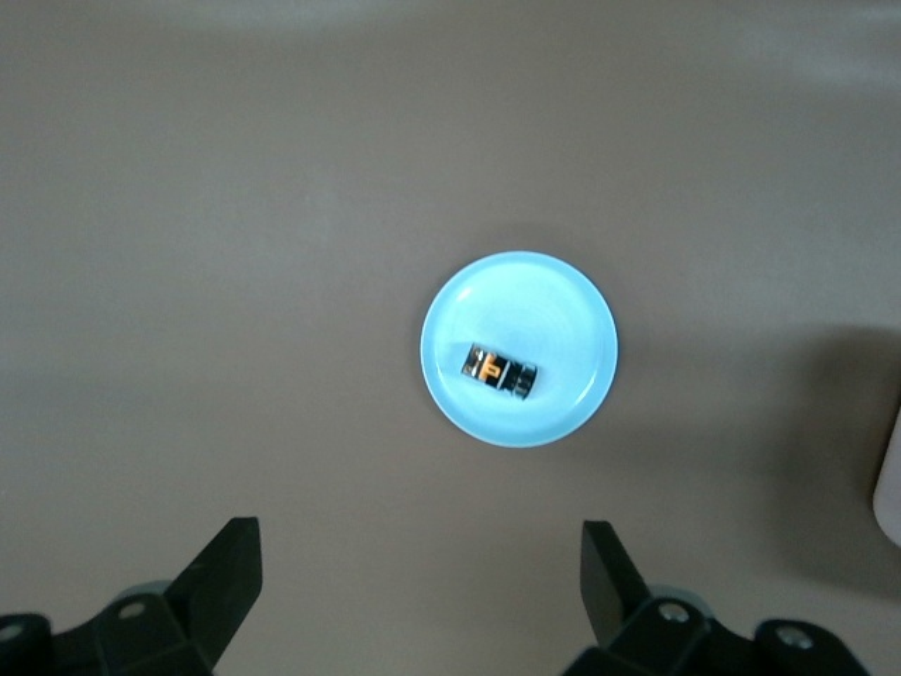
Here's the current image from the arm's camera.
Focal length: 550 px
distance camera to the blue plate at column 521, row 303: 53.0 centimeters
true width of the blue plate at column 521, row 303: 18.7 centimeters
